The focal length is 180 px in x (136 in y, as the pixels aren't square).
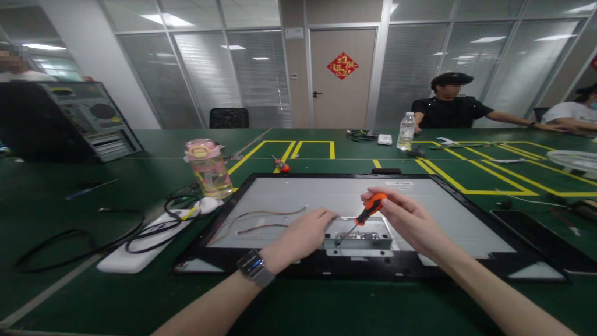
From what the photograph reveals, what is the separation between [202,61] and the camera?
2.837m

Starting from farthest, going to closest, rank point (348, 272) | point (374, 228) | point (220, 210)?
point (220, 210), point (374, 228), point (348, 272)

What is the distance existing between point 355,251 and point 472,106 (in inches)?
73.28

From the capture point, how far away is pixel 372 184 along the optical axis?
0.538 m

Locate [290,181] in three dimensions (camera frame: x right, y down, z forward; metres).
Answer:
(-0.021, 0.054, 0.589)

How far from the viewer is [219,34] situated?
234.7 centimetres

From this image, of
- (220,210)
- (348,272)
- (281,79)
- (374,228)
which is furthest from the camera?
(281,79)

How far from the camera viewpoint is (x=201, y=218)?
0.466m

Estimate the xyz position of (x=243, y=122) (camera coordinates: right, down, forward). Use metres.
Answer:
(-0.586, -0.663, 1.937)

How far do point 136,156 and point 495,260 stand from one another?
4.732 feet

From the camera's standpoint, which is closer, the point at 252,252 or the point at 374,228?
the point at 252,252

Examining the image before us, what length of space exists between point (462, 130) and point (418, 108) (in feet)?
1.330

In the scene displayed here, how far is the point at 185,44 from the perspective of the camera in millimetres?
2607

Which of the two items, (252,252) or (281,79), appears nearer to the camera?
(252,252)

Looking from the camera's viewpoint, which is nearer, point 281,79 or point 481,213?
point 481,213

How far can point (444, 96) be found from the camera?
4.178 ft

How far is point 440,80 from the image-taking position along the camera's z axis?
1.215m

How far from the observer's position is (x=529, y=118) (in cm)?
297.6

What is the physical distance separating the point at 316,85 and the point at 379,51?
44.12 inches

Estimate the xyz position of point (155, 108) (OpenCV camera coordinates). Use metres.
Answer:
(-2.812, -1.589, 3.711)

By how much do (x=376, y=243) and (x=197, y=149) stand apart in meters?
0.452

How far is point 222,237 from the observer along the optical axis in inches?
16.18

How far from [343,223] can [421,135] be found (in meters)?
1.017
